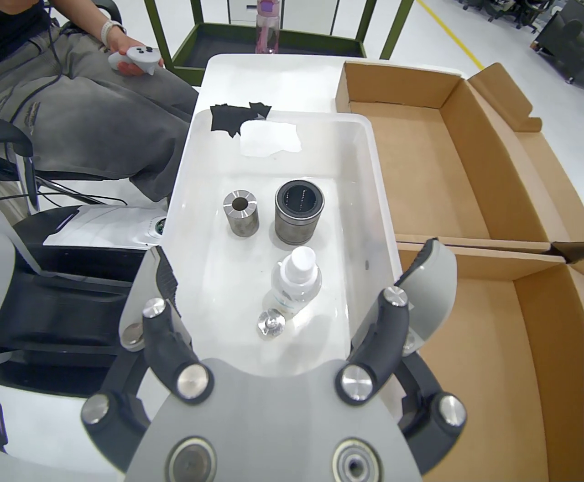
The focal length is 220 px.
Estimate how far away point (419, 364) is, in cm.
8.1
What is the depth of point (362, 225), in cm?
23.5
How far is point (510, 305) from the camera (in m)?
0.249
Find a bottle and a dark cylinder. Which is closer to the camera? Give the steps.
Bottle: pixel (268, 9), depth ≈ 59.1 cm
Dark cylinder: pixel (299, 200), depth ≈ 25.6 cm
Depths: 25.6 < 59.1
Answer: dark cylinder
